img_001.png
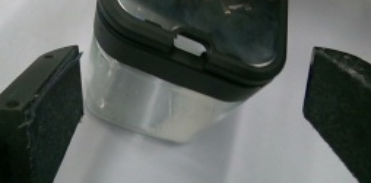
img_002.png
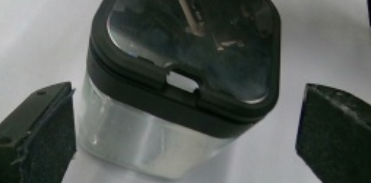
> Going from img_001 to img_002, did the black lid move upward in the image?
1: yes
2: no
2
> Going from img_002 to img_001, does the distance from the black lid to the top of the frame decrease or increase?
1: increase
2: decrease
2
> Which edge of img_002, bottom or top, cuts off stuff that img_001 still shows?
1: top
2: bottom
2
